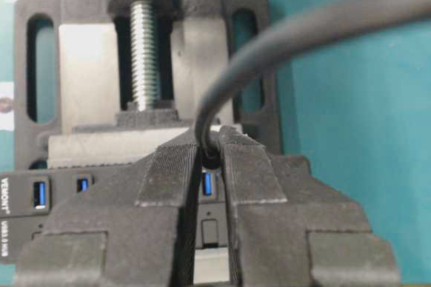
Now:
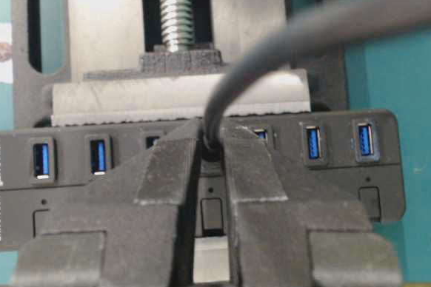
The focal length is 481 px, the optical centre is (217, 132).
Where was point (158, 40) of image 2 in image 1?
[131, 98]
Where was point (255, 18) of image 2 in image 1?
[206, 83]
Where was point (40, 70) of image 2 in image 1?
[36, 120]
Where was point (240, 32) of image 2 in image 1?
[194, 94]
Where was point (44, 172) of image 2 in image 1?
[41, 203]
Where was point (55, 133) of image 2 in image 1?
[50, 173]
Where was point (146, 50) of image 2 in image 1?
[121, 109]
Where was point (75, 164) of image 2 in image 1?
[65, 197]
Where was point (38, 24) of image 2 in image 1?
[35, 83]
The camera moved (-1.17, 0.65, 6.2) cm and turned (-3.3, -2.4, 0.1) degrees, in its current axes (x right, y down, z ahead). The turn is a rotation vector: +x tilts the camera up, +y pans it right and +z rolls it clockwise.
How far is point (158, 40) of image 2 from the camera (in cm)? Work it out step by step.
Same point in image 1: (131, 98)
Lens distortion: small
With the camera's turn undone = (131, 98) rotated by (3.3, 2.4, -0.1) degrees = (151, 70)
Shift in y = 70 - 40 = 30 px
Pixels from centre = 70 - 132 = -62 px
Depth = (focal length * move down - pixels from centre * move ahead) / shift = (481 * 0.65 - (-62) * 6.2) / 30 = (312.65 - (-384.4)) / 30 = 697.05 / 30 = 23.2 cm
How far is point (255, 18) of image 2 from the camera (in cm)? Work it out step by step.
Same point in image 1: (206, 83)
Lens distortion: small
With the camera's turn undone = (206, 83) rotated by (3.3, 2.4, -0.1) degrees = (226, 55)
Shift in y = 55 - 18 = 37 px
Pixels from centre = 55 - 132 = -77 px
Depth = (focal length * move down - pixels from centre * move ahead) / shift = (481 * 0.65 - (-77) * 6.2) / 37 = (312.65 - (-477.4)) / 37 = 790.05 / 37 = 21.4 cm
